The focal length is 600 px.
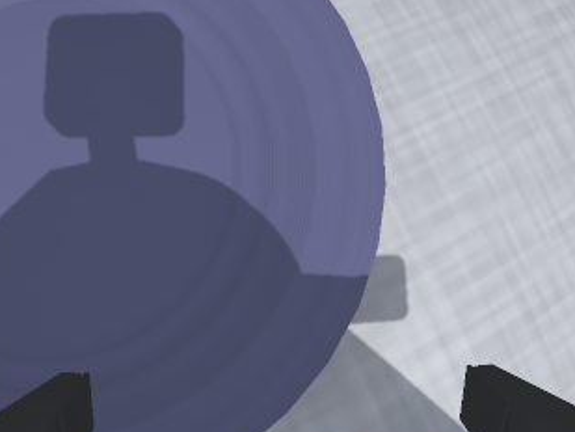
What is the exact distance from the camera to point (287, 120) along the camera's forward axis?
8.15 inches

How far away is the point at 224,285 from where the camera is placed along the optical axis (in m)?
0.197

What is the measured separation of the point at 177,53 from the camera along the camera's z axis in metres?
0.212

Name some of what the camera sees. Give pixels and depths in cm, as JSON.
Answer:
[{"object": "plate", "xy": [69, 179], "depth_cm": 19.7}]

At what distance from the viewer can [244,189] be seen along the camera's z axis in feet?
0.674

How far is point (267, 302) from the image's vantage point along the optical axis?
193 millimetres

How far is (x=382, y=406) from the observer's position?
0.206 meters

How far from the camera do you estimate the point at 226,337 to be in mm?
190
